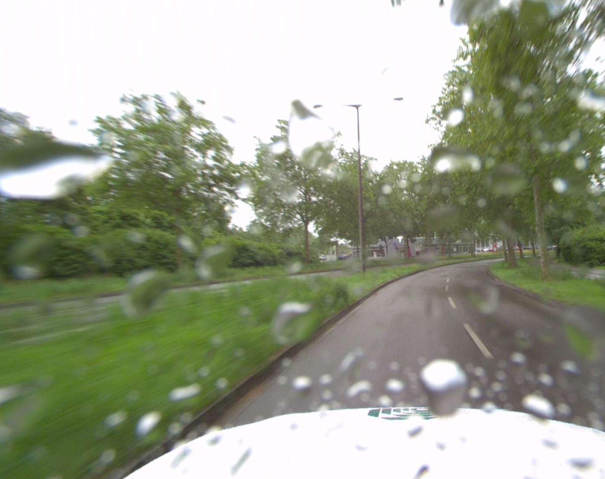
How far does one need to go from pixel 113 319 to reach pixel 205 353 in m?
3.30

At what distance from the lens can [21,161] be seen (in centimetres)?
3580

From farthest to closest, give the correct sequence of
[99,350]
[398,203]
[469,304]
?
[398,203] > [469,304] > [99,350]

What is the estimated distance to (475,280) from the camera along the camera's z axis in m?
23.9

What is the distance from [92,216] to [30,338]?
34678 mm

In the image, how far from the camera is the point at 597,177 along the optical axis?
631 inches

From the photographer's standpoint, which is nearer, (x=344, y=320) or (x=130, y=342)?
(x=130, y=342)

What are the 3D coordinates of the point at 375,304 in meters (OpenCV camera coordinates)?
(2.34, 2.02, 12.56)

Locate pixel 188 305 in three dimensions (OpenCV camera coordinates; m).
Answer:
(-2.06, 1.26, 8.55)

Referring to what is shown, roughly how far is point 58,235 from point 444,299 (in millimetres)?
23812

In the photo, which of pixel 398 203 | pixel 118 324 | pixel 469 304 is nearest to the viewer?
pixel 118 324

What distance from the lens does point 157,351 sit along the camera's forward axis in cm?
529

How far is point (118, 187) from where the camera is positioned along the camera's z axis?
24.3 m

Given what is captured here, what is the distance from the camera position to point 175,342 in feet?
19.5

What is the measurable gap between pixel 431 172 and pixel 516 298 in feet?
72.2

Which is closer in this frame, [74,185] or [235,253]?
[74,185]

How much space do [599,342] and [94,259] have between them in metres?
30.5

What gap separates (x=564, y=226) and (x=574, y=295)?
4817 cm

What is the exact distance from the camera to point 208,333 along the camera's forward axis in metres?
6.15

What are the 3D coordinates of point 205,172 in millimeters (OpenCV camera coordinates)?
(-5725, -4175, 28305)

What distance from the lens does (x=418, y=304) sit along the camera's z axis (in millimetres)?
12607

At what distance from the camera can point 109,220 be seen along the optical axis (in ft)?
145
